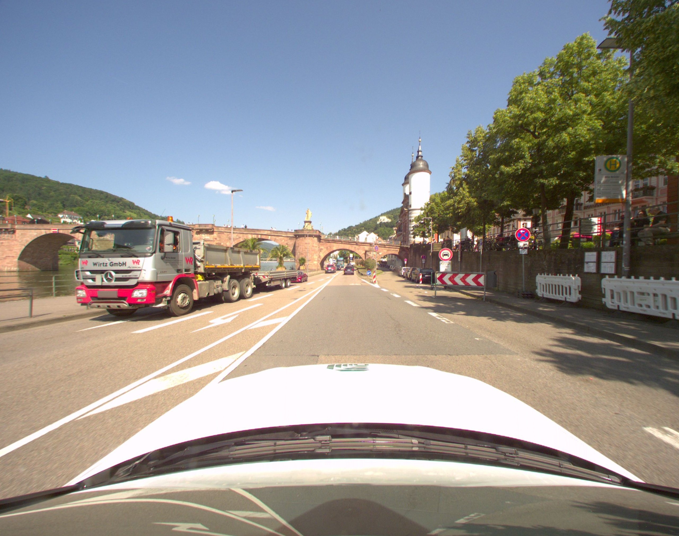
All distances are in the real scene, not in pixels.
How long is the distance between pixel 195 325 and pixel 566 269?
40.6 feet

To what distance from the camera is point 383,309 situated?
9149mm

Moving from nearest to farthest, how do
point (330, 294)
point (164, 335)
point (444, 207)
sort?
point (164, 335)
point (330, 294)
point (444, 207)

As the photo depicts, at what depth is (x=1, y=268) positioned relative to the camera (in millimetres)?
70969

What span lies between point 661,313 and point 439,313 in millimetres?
4818

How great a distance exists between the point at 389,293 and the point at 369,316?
6470 millimetres

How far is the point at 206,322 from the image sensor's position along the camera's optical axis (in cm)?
747

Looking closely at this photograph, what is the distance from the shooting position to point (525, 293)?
10861mm

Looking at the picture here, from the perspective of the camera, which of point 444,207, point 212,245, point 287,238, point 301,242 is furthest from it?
point 287,238

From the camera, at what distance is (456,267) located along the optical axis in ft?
71.1

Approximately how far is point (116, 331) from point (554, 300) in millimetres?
14350

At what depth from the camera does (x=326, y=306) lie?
9920 millimetres

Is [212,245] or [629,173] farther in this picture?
[212,245]

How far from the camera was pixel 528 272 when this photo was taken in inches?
450

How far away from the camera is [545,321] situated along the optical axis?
22.7ft

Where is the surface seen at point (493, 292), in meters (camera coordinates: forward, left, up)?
(13.12, -7.95, -1.26)

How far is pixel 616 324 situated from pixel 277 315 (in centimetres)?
878

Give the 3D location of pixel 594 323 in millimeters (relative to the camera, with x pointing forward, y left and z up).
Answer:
(5885, -5936, -1280)

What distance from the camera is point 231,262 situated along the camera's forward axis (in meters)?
11.7

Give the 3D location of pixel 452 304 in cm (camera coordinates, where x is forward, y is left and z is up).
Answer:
(1021, -449, -142)

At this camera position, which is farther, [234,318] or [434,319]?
[234,318]

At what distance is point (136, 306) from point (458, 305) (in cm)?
1081

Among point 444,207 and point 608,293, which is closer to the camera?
point 608,293
